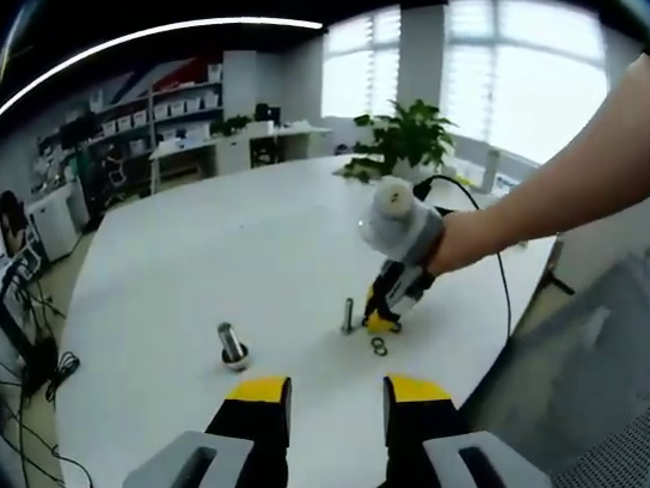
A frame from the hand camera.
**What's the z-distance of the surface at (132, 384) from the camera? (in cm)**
23.0

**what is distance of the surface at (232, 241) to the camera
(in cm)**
56.0

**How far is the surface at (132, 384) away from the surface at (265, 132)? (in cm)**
314.9

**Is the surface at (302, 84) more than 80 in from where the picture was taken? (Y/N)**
Y

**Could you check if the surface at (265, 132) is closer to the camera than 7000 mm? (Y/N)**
Y

